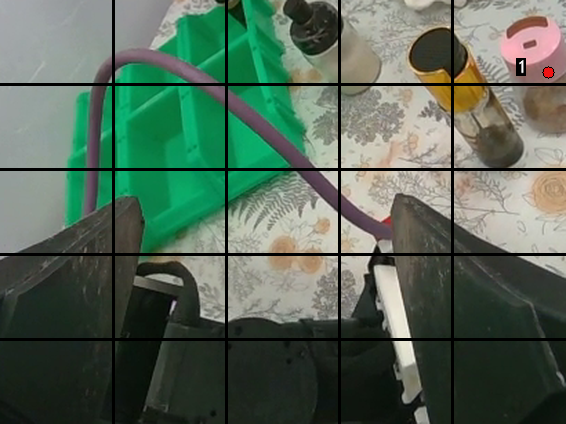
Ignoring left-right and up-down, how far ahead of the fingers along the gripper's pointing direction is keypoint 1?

234 millimeters.

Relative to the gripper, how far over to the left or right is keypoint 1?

Right 221 millimeters.

